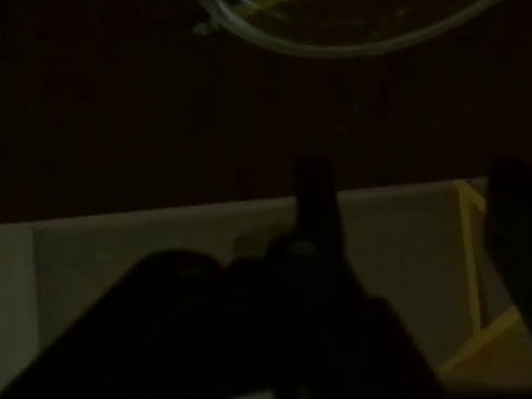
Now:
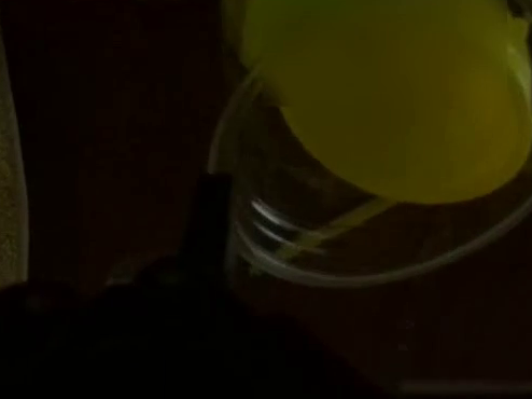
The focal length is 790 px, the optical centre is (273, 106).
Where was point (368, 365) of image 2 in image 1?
[307, 143]
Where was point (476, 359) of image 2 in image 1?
[413, 148]
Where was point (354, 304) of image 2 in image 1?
[299, 79]
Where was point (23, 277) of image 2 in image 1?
out of view
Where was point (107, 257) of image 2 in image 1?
out of view
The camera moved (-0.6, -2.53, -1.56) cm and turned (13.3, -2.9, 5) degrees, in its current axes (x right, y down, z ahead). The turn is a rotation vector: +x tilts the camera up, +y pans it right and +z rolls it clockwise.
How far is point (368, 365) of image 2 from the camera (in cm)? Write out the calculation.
In image 1: (307, 143)
Lens distortion: small
With the camera's turn undone = (307, 143) rotated by (-13.3, 2.9, -5) degrees = (361, 327)
Disparity in y = 327 − 365 = -38 px
Pixels from centre = 327 − 106 = 221 px
Depth = (focal length × move down − pixels from centre × move ahead) / disparity = (790 × (-2.53) − 221 × (-1.56)) / (-38) = (-1998.7 − (-344.76)) / (-38) = -1653.94 / (-38) = 43.5 cm
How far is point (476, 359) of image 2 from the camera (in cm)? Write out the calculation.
In image 1: (413, 148)
Lens distortion: small
With the camera's turn undone = (413, 148) rotated by (-13.3, 2.9, -5) degrees = (473, 324)
Disparity in y = 324 − 359 = -35 px
Pixels from centre = 324 − 106 = 218 px
Depth = (focal length × move down − pixels from centre × move ahead) / disparity = (790 × (-2.53) − 218 × (-1.56)) / (-35) = (-1998.7 − (-340.08)) / (-35) = -1658.62 / (-35) = 47.4 cm
